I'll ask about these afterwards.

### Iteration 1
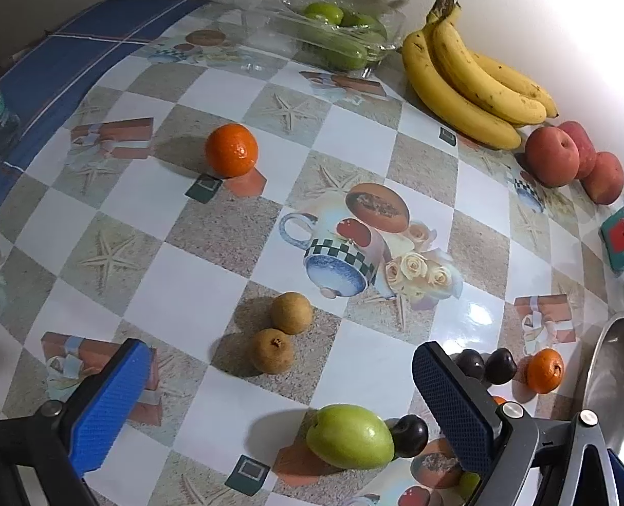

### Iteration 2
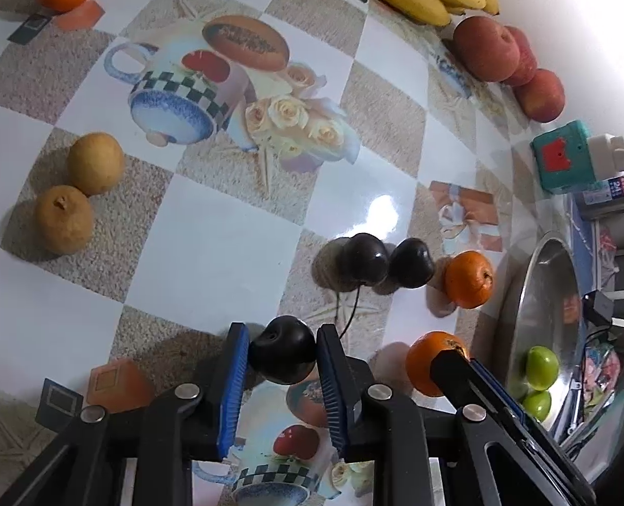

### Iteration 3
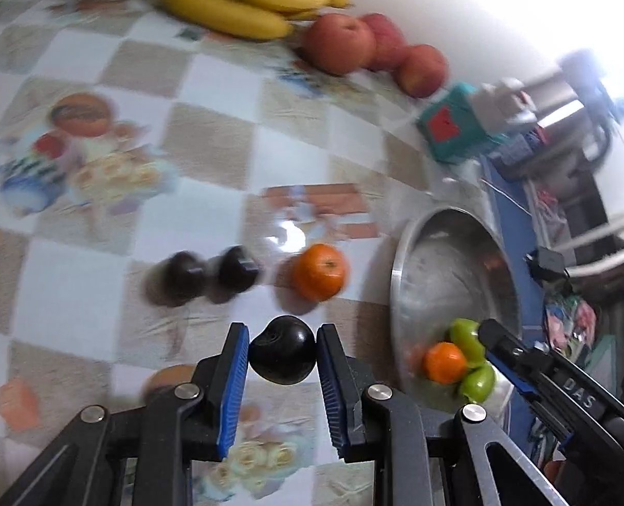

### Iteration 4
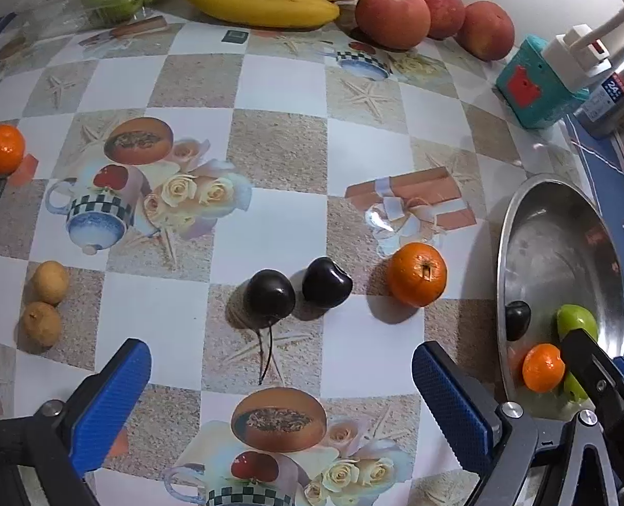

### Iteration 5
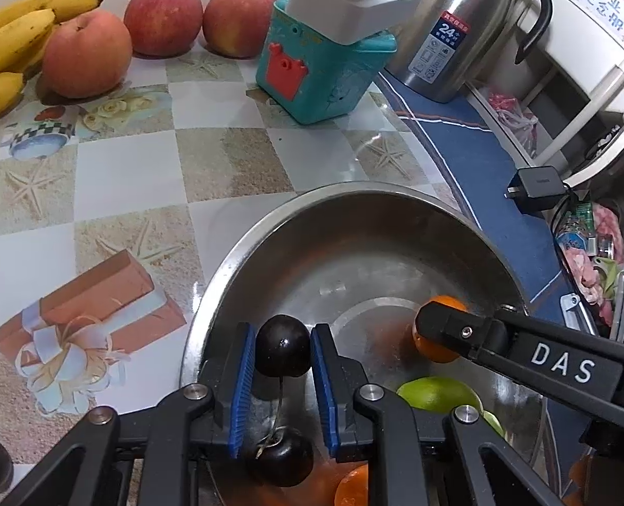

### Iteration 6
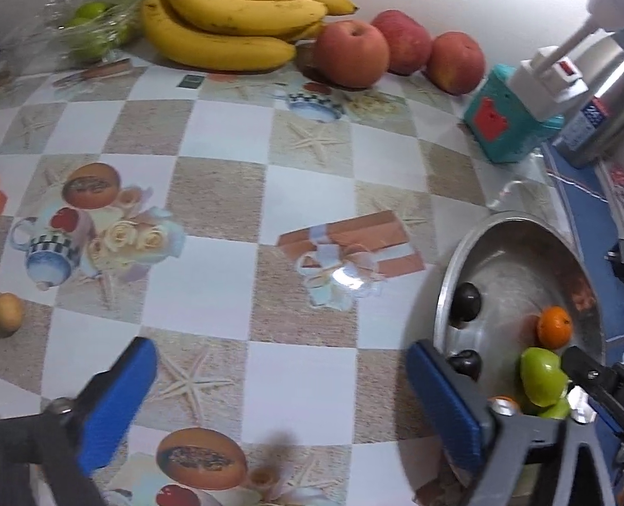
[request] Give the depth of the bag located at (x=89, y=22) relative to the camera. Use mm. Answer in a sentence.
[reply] Its depth is about 199 mm.
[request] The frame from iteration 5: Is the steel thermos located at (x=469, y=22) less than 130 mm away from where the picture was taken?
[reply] No.
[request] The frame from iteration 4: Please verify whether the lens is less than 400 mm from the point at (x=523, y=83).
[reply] Yes.
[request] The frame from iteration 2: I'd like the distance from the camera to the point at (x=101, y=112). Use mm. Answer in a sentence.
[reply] That's 111 mm.
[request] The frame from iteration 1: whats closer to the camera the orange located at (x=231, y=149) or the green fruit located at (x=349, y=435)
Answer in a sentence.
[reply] The green fruit is closer.
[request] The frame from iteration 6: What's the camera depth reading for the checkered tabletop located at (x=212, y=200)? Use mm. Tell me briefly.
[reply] 202 mm, roughly.
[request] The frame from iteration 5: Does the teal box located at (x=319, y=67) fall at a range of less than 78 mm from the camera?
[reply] No.
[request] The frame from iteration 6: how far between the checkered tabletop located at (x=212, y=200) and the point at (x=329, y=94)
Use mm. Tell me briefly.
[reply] Around 156 mm.
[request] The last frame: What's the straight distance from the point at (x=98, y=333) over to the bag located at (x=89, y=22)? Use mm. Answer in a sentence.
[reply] My estimate is 313 mm.
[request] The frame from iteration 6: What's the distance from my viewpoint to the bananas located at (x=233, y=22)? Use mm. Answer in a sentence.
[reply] It's roughly 216 mm from the lens.
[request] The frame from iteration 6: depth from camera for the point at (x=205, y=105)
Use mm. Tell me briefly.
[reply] About 231 mm.
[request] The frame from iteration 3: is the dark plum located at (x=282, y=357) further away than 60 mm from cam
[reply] Yes.
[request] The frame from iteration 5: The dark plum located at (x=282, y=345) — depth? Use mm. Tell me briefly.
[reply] Looks like 120 mm.
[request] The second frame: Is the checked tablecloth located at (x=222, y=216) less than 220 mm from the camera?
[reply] Yes.
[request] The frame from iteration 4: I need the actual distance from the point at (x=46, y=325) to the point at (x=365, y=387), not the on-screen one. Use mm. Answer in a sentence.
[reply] They're about 188 mm apart.
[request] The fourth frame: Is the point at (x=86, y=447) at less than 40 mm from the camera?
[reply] No.
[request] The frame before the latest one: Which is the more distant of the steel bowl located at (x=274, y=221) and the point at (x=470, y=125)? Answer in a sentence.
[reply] The point at (x=470, y=125) sits farther back.
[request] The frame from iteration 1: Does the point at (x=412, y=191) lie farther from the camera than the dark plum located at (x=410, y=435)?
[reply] Yes.
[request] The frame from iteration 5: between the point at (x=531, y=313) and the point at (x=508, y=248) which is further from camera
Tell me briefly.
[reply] The point at (x=508, y=248), by depth.
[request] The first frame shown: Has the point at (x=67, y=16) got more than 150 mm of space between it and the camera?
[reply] Yes.
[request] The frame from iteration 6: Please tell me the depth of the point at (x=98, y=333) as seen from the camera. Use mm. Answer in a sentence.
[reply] The depth is 156 mm.
